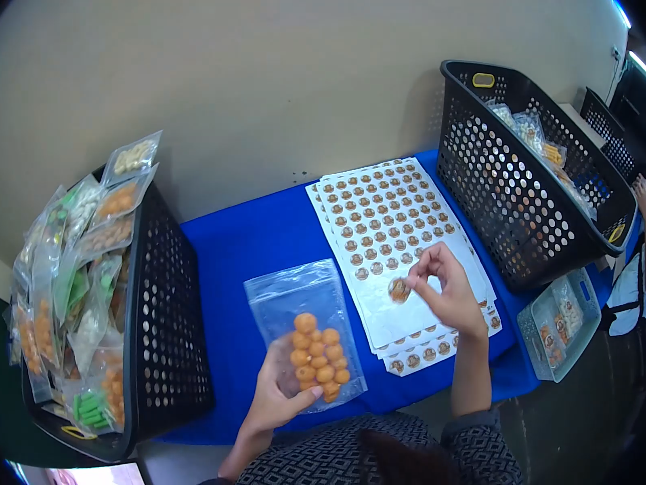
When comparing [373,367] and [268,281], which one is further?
[373,367]

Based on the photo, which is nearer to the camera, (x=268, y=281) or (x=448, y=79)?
(x=268, y=281)

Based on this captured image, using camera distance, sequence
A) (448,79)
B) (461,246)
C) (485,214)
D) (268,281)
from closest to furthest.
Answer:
(268,281)
(448,79)
(485,214)
(461,246)

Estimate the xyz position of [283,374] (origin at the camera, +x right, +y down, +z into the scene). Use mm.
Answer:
(-41, 144, 239)

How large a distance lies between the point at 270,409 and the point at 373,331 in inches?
13.13

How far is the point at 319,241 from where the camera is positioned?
2.045ft

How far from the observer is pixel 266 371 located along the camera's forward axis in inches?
9.26

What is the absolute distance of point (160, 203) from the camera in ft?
1.35

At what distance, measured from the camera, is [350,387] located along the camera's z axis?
0.25 meters

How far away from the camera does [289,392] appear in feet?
0.77

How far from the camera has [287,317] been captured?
0.24 m

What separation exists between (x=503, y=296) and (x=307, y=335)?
53.2cm

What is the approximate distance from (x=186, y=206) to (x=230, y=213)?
137 millimetres

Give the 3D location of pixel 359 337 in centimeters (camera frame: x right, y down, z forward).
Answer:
(7.8, 20.3, 50.1)

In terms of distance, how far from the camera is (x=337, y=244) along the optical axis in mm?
609

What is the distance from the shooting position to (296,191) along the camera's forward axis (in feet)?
2.32

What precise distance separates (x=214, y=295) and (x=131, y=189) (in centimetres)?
34.7

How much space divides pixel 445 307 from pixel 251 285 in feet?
0.68

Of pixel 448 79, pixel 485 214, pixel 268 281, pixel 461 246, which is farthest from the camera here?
pixel 461 246

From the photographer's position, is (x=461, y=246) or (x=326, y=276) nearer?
(x=326, y=276)

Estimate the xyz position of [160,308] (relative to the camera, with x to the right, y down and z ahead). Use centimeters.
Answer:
(-25.1, 10.6, 31.6)

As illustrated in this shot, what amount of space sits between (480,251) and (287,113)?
0.59 metres

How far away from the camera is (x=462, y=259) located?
559 millimetres
